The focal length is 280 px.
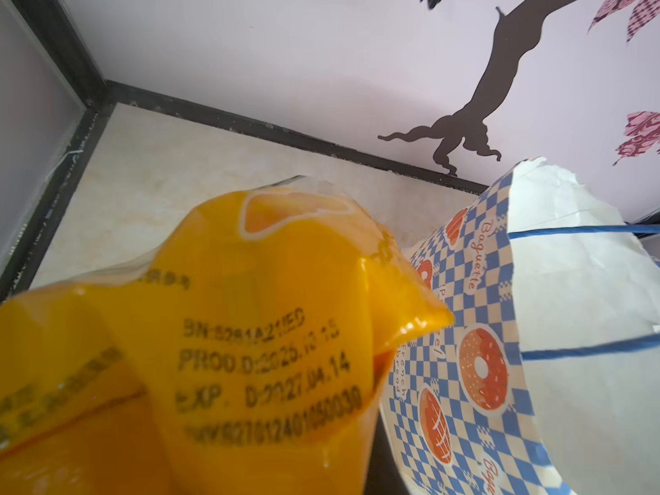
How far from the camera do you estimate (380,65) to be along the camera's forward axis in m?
0.383

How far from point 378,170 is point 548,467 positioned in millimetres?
437

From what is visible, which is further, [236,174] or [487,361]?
[236,174]

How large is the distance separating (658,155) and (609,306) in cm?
46.0

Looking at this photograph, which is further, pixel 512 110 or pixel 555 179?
pixel 512 110

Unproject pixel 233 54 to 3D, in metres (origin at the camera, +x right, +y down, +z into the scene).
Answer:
(-0.132, -0.251, 0.387)

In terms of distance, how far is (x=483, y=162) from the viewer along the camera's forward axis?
54.3cm

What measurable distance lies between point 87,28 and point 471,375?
57.1 cm

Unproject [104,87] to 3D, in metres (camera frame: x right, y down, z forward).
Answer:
(-0.339, -0.227, 0.434)

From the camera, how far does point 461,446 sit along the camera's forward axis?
0.639 feet

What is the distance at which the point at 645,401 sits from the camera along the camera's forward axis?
0.250 m

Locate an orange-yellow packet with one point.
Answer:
(246,325)

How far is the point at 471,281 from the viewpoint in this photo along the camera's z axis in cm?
20.2

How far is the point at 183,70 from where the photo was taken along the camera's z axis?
41.6 cm

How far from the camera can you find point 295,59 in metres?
0.386

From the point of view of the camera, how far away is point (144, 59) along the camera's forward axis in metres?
0.405

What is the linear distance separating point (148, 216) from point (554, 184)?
46.4 centimetres

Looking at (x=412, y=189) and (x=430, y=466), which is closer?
(x=430, y=466)
